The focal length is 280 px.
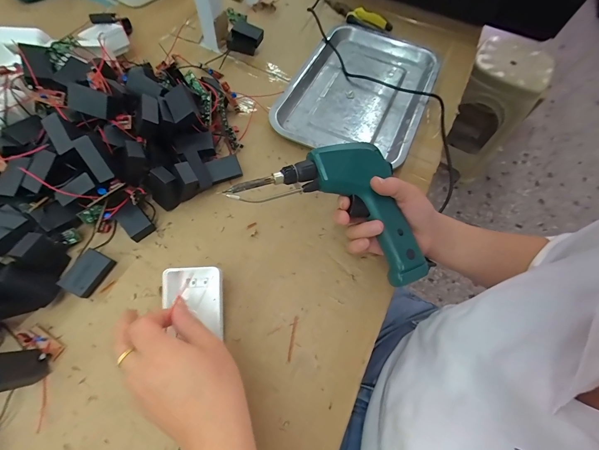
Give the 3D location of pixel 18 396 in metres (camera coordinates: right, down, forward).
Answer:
(-0.273, 0.166, 0.267)

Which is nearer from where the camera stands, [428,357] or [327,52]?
[428,357]

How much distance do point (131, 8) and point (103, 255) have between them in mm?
524

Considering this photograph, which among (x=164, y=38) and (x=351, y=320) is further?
(x=164, y=38)

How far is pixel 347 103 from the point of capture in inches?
17.98

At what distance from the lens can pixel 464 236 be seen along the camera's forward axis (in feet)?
1.116

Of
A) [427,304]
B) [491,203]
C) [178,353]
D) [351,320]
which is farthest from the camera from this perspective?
[491,203]

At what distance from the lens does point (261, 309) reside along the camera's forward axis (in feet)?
1.022

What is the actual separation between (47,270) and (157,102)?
0.746ft

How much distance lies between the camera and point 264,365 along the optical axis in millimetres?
286

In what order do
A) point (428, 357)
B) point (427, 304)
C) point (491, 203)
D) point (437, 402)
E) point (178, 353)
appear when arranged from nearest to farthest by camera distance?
point (178, 353) → point (437, 402) → point (428, 357) → point (427, 304) → point (491, 203)

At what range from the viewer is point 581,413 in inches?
6.32

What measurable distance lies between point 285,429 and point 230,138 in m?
0.363

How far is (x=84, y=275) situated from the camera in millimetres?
301

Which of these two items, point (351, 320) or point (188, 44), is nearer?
point (351, 320)

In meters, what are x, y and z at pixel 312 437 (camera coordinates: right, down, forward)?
(0.013, 0.202, 0.262)

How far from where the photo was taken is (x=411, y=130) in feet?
1.357

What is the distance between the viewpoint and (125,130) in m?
0.347

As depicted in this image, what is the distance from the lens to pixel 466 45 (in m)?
0.568

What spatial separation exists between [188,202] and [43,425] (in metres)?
0.258

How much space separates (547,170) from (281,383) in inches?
76.10

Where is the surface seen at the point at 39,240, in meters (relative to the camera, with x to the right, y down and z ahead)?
(-0.272, 0.016, 0.289)

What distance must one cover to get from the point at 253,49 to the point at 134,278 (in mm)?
427
